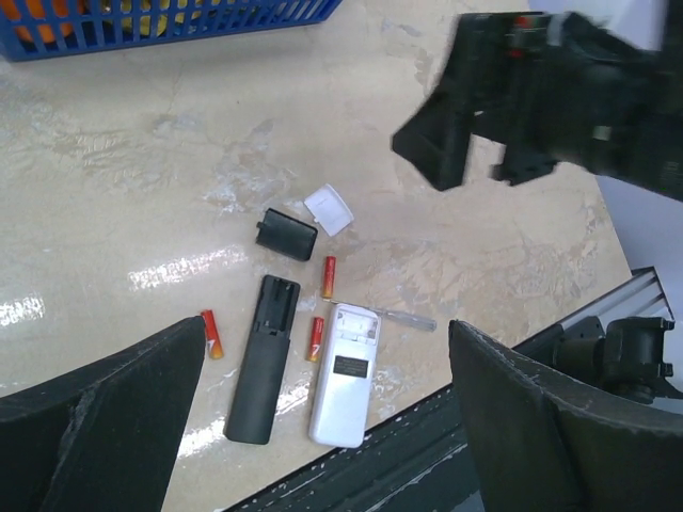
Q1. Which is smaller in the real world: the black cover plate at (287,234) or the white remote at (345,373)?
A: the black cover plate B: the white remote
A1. A: the black cover plate

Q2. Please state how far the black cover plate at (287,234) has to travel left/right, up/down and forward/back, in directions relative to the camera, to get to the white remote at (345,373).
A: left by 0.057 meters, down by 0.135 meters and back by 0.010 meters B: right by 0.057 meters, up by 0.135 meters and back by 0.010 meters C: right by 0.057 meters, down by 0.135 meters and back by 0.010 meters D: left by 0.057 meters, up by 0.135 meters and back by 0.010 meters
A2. C: right by 0.057 meters, down by 0.135 meters and back by 0.010 meters

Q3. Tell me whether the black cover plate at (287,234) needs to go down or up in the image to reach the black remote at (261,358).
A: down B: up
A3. A: down

